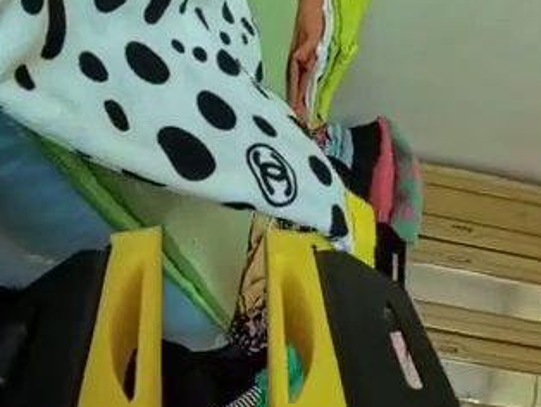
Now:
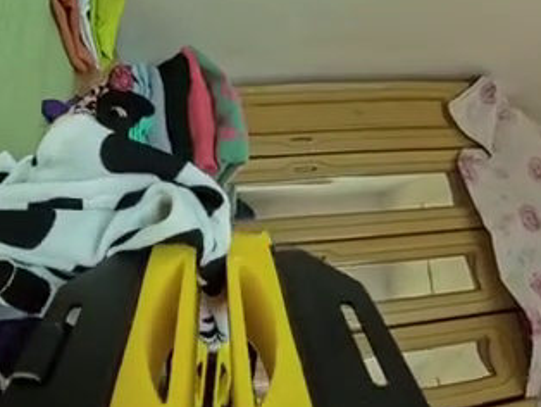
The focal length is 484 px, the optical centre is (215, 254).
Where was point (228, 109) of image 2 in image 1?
[409, 188]
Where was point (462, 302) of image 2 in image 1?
out of view
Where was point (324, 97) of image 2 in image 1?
[494, 192]
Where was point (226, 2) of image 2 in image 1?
[429, 82]
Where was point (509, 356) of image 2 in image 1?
out of view
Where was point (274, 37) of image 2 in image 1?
[464, 124]
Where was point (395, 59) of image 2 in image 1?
out of view
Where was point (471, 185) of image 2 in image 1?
out of view
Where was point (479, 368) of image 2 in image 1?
out of view
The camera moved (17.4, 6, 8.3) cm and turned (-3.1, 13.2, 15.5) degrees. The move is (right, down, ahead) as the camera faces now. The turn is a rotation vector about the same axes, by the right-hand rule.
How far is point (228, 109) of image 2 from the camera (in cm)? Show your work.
Same point in image 1: (409, 188)
Lens distortion: too large to triangulate
Depth by eye ≈ 178.0 cm
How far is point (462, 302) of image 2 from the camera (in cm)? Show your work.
Same point in image 1: out of view, so can't triangulate
Depth by eye ≈ 216.0 cm
